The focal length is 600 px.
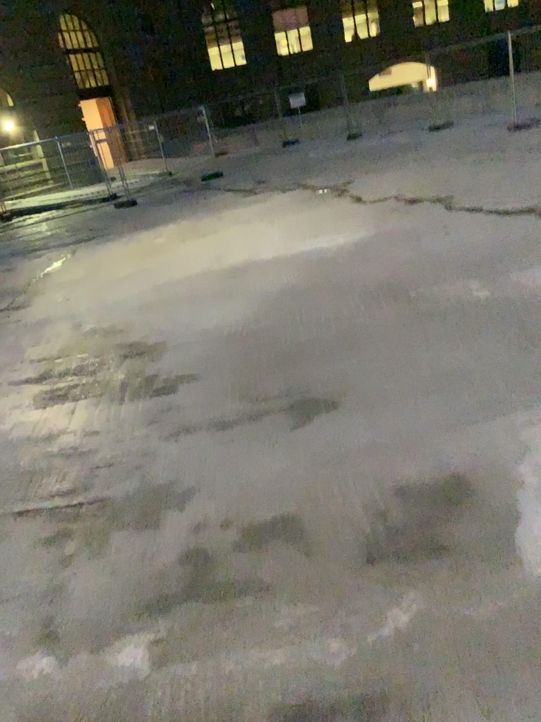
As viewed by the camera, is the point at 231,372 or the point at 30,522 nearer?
the point at 30,522

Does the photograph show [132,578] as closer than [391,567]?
No

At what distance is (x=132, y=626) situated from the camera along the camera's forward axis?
2127mm

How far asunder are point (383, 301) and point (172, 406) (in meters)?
1.98

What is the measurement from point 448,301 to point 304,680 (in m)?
3.29

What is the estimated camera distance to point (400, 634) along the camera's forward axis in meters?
1.87

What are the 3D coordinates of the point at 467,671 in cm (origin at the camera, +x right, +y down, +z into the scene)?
(57, 91, 171)

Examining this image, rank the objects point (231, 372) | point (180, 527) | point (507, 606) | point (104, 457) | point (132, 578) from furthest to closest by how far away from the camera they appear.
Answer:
point (231, 372), point (104, 457), point (180, 527), point (132, 578), point (507, 606)

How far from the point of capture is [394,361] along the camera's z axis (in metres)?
3.73

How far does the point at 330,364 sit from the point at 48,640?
2.32 m

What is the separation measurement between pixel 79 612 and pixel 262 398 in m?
1.70

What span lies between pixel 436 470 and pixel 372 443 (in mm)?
396

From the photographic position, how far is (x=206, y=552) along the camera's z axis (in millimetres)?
2416

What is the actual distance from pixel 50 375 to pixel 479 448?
3421 mm

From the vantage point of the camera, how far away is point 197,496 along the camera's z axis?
2.79m

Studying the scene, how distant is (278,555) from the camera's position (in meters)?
2.31

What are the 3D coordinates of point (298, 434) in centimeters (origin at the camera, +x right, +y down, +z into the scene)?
(15, 43, 315)

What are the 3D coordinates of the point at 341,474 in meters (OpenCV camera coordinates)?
(0.33, 0.55, 2.73)

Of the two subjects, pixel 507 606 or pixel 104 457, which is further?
pixel 104 457

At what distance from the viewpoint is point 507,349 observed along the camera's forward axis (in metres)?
3.56

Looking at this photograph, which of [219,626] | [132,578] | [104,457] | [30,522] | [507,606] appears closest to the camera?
[507,606]

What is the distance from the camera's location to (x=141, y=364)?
15.2 feet

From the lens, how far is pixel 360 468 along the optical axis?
2.74 metres
